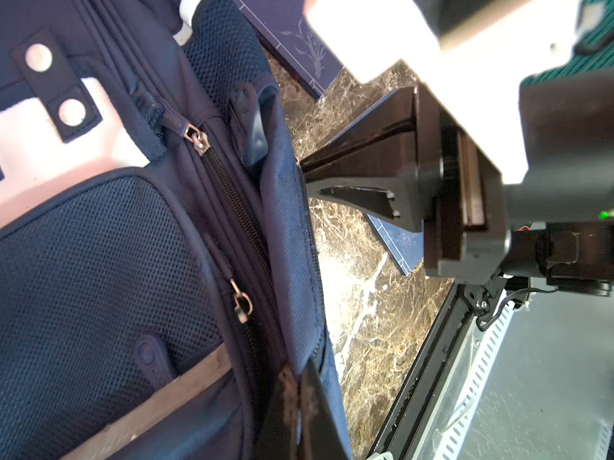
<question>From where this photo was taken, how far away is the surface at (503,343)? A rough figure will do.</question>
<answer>The z-distance from the camera to the surface at (503,343) is 17 in.</answer>
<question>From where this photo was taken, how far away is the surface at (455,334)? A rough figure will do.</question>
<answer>The z-distance from the camera to the surface at (455,334) is 15 in.</answer>
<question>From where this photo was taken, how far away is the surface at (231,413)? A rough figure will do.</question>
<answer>The z-distance from the camera to the surface at (231,413) is 4 in.</answer>
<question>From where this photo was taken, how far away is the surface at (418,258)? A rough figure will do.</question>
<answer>The z-distance from the camera to the surface at (418,258) is 14 in.</answer>
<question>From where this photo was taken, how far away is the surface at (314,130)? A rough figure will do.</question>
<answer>The z-distance from the camera to the surface at (314,130) is 12 in.</answer>
